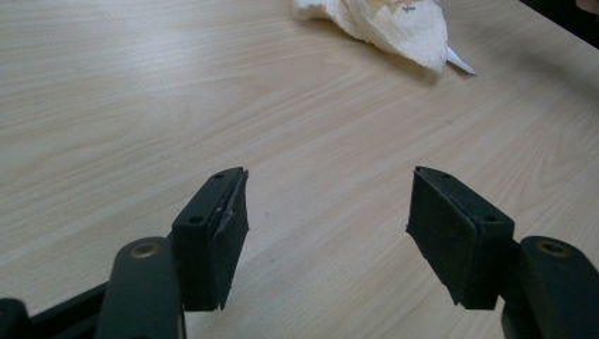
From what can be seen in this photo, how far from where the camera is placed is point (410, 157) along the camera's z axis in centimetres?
21.6

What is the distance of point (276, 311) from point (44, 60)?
0.201 metres

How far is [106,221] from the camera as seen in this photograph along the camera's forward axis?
0.142m

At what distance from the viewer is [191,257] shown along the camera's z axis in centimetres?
6.8

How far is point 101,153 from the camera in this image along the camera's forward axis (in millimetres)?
160

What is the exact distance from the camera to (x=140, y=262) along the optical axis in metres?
0.062

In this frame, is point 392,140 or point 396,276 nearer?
point 396,276

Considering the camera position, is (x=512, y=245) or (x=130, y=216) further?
(x=130, y=216)

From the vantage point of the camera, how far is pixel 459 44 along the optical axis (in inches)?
13.37

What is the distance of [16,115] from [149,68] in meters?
0.075

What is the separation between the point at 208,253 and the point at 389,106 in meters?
0.209

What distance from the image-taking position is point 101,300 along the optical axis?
6.1 centimetres

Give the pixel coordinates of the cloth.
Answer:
(384, 21)

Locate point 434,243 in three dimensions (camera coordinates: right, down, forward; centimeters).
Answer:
(3.8, 2.1, 8.7)

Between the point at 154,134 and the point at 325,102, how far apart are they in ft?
0.388

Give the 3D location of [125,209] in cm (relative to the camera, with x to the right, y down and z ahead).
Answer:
(-8.4, 1.9, 14.7)

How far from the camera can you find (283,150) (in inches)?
7.51

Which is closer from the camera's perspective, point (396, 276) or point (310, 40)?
point (396, 276)
